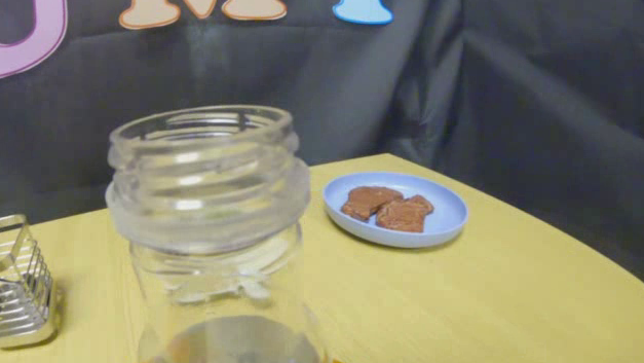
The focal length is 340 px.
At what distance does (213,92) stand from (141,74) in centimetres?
14.7

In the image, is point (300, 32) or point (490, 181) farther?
point (490, 181)

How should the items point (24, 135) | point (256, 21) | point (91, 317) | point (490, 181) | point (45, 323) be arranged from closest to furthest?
point (45, 323) < point (91, 317) < point (24, 135) < point (256, 21) < point (490, 181)

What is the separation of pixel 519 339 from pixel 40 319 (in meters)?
0.423

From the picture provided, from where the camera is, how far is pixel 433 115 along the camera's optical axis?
0.933 meters

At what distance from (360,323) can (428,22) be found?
961mm

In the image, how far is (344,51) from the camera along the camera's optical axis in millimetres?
759

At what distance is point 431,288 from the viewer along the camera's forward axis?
0.302 meters

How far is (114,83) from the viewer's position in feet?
1.658

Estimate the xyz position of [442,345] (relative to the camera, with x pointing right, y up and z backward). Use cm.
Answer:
(10.5, -14.2, -23.0)

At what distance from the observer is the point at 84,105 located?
48.5 cm

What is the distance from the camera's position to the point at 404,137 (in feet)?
3.089

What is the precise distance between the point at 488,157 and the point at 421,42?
41.2cm

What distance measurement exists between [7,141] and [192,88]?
0.377m

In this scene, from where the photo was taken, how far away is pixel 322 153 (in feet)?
2.667

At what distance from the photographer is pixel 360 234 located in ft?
1.213

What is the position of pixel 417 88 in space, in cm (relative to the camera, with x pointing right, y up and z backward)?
(28.3, 30.7, -91.4)

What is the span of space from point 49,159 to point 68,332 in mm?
447

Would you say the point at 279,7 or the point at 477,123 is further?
the point at 477,123

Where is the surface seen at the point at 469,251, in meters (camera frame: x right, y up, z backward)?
(0.186, -0.089, -0.380)

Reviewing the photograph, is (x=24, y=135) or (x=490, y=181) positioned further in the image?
(x=490, y=181)

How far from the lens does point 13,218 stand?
0.728 feet

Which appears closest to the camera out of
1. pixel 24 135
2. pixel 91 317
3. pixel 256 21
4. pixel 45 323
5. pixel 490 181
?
pixel 45 323
